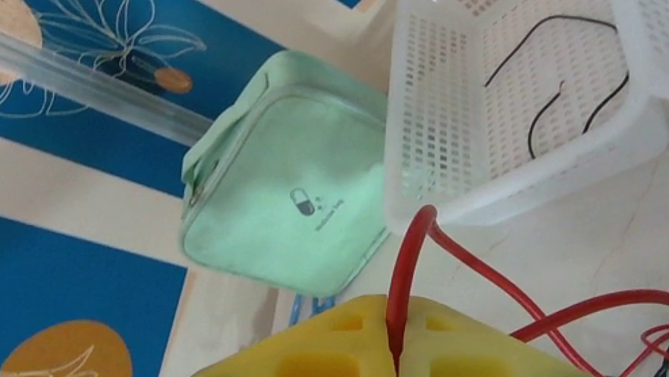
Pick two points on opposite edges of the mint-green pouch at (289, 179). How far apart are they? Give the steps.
Real size ≈ 26.7 cm
Edge pixels: (261, 280), (322, 63)
Apparent size = √((322 - 261)² + (280 - 63)²) = 225 px
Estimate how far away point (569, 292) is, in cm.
42.4
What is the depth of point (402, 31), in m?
0.617
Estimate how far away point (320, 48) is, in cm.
77.8
